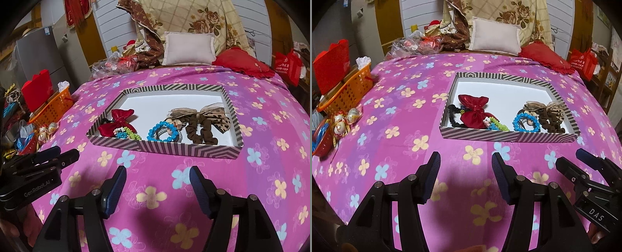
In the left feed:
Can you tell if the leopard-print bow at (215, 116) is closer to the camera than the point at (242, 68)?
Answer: yes
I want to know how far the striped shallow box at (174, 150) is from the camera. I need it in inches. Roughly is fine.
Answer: That's 8 inches.
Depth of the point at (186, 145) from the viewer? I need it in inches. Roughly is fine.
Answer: About 7 inches.
